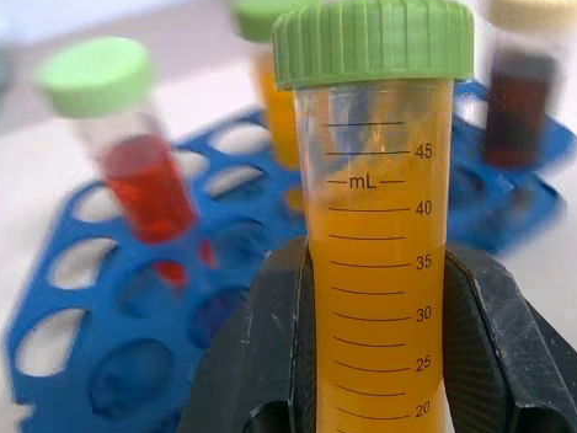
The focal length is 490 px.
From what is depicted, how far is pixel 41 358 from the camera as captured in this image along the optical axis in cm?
18.9

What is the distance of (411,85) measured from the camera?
73 millimetres

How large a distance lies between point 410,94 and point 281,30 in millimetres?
23

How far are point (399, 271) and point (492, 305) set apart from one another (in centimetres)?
1.6

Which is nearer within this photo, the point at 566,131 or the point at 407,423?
the point at 407,423

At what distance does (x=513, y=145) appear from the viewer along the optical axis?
19.6cm

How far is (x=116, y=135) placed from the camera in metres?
0.176

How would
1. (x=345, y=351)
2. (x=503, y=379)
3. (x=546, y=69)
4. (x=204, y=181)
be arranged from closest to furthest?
(x=503, y=379)
(x=345, y=351)
(x=546, y=69)
(x=204, y=181)

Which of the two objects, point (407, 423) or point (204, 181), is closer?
point (407, 423)

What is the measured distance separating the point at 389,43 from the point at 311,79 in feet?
0.042

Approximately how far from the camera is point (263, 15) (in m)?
0.177

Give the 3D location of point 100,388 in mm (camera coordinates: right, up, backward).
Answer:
(-60, -55, -162)

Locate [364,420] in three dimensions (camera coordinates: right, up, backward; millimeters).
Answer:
(14, -37, -89)

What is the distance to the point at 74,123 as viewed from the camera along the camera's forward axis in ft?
0.553

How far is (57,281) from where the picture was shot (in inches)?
8.19

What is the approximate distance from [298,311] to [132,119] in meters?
0.127

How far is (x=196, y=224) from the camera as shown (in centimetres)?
21.0

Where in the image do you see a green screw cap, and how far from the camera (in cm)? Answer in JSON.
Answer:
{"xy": [374, 43], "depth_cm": 6.9}
